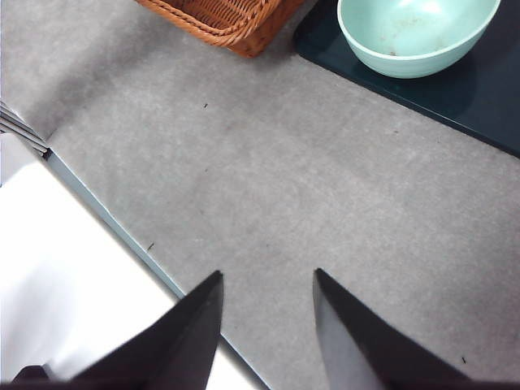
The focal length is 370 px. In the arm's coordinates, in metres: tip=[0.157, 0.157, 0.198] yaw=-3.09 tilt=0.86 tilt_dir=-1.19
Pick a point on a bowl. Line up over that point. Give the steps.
Bowl: pixel (416, 32)
Spot straight below the gripper: (349, 327)
Gap right in the image ≈ 0.085 m
Gap up in the image ≈ 0.254 m
Image right, in the arm's axes = (cos(yaw), sin(yaw)) = (cos(-3.09), sin(-3.09)) = (-0.999, -0.052)
Image up, in the arm's axes = (-sin(yaw), cos(yaw)) = (0.052, -0.999)
Move = gap right · image right + gap up · image up = 0.085 · (-0.999, -0.052) + 0.254 · (0.052, -0.999) = (-0.072, -0.258) m
Target = tip + move = (0.157, 0.157) + (-0.072, -0.258) = (0.085, -0.101) m
Length of the move = √((-0.072)² + (-0.258)²) = 0.268 m
Lined up before moving (within 0.02 m)? 0.268 ≥ 0.02, so no
